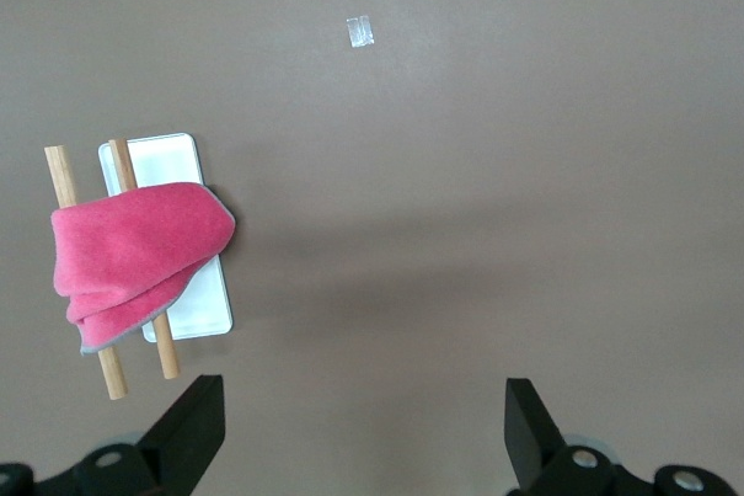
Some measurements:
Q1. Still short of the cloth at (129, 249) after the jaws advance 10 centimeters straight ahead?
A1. Yes.

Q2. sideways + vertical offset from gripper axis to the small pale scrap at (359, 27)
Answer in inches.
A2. Move the gripper 1.2 inches to the left and 8.8 inches up.

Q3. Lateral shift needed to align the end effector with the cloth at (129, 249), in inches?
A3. About 9.2 inches to the left, I think.

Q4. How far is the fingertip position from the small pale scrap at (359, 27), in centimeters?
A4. Close to 43.5 centimeters.

